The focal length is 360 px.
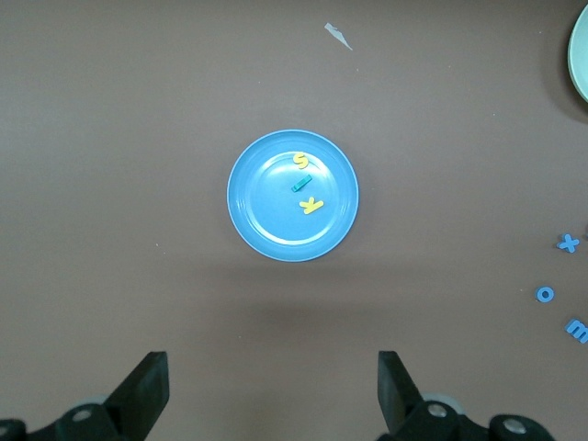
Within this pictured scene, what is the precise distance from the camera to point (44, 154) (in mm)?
568

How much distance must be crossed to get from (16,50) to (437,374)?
845 millimetres

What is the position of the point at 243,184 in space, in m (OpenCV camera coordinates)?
(-0.081, -0.062, 0.545)

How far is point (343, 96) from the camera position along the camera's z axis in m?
0.540

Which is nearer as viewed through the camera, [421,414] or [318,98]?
[421,414]

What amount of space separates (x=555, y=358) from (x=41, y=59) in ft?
3.090

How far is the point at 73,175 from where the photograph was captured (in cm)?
57.0

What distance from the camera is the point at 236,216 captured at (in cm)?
54.6

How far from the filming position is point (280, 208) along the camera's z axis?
1.814ft

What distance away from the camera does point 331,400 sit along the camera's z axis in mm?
588

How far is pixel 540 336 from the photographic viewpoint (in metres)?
0.563

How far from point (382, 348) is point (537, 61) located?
49.6cm

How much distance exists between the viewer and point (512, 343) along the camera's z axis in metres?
0.566

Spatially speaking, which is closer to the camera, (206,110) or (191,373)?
(206,110)

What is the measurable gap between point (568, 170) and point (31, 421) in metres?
0.975

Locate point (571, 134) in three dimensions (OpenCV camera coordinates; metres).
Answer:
(0.412, -0.135, 0.531)

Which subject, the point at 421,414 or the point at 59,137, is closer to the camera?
the point at 421,414

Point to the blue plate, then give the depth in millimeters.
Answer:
(266, 224), 556 millimeters
